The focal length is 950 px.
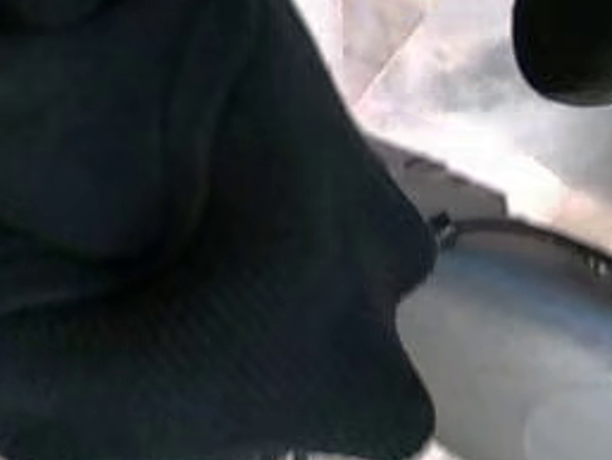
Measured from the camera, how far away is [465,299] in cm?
36.9

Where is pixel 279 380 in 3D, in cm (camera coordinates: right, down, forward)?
(-0.4, 1.9, 12.7)

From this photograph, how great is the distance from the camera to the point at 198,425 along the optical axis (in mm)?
124

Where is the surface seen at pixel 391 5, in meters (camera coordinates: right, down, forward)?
(0.082, -0.217, 0.942)

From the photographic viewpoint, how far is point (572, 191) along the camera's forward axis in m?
1.156

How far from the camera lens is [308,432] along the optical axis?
13.0cm

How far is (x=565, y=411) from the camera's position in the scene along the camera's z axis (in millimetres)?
365

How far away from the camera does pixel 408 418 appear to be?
13.9 cm

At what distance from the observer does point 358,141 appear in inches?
6.17

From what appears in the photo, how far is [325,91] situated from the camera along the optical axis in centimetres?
15.2

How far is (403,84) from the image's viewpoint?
3.276 feet

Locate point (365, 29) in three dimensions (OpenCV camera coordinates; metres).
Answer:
(0.057, -0.196, 0.947)
